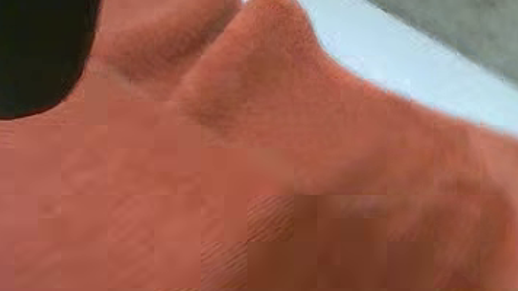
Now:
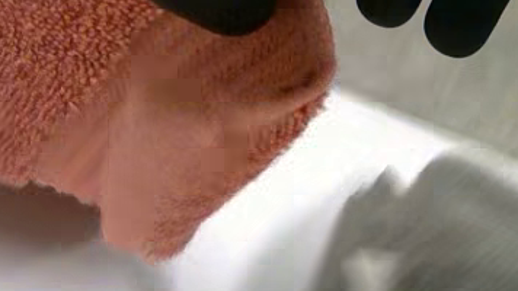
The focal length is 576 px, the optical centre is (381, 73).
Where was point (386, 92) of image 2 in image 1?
out of view
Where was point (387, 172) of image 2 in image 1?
out of view
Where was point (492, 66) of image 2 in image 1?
out of view
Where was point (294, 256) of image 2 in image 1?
out of view
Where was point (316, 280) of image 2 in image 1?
out of view
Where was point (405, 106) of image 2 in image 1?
out of view
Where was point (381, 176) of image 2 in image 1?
out of view
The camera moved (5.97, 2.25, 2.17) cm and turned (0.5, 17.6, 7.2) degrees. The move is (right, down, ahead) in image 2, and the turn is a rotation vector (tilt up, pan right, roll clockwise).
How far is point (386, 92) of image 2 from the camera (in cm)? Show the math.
In image 1: out of view, so can't triangulate
Depth ~ 63.4 cm
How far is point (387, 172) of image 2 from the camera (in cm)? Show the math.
In image 1: out of view, so can't triangulate
Depth ~ 44.8 cm
